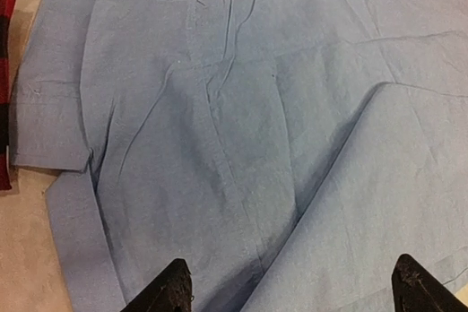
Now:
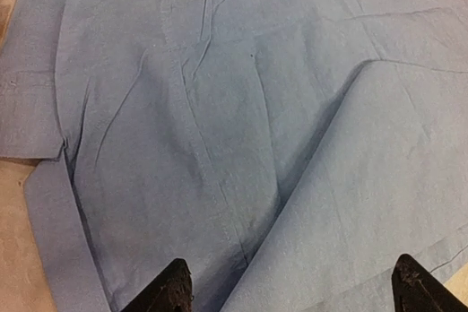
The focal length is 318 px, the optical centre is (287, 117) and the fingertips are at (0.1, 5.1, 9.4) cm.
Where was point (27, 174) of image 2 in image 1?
[49, 183]
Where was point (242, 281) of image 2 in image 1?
[256, 290]
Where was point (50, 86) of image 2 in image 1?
[75, 97]
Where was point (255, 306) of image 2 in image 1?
out of view
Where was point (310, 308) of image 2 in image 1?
out of view
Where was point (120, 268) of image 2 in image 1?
[140, 277]
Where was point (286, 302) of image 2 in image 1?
[293, 311]
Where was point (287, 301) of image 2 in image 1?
[294, 310]
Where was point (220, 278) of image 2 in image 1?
[238, 289]
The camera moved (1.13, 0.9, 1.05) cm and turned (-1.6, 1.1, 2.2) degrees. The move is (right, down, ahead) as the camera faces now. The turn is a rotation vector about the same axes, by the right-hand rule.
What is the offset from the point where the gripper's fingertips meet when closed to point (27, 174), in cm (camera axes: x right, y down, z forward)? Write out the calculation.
Same point in image 1: (49, 183)
Lens distortion: too large to triangulate
Depth by eye ≈ 17.3 cm
Right of the camera ≈ -18.8 cm
Down from the camera ≈ 4.1 cm
From the fingertips = (right, down, depth) - fingertips = (-18.8, 4.1, 17.3) - (0.1, 5.1, 9.4) = (-18.9, -1.0, 7.9) cm
Would closing now pinch that exact spot? no
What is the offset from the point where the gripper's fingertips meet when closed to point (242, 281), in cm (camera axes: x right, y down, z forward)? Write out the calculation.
Same point in image 1: (256, 290)
Lens distortion: too large to triangulate
Depth by eye ≈ 18.8 cm
Right of the camera ≈ -3.0 cm
Down from the camera ≈ 10.8 cm
From the fingertips = (right, down, depth) - fingertips = (-3.0, 10.8, 18.8) - (0.1, 5.1, 9.4) = (-3.1, 5.7, 9.4) cm
Would closing now pinch that exact spot? no
